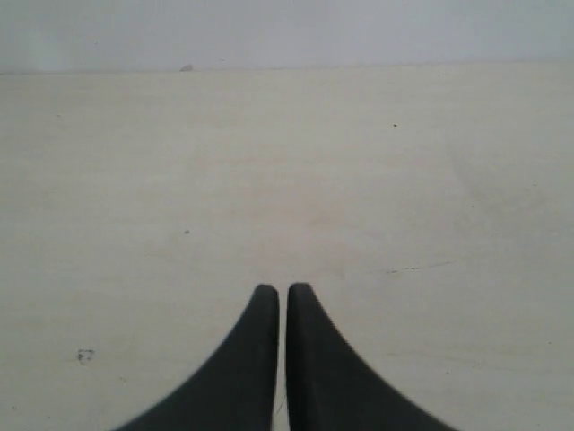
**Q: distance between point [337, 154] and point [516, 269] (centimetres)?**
20.3 cm

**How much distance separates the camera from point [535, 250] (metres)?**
0.343 m

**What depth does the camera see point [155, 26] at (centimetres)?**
63.7 cm

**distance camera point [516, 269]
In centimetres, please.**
32.9 cm

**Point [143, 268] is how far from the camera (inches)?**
13.8 in

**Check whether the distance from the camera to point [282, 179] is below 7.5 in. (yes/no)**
No

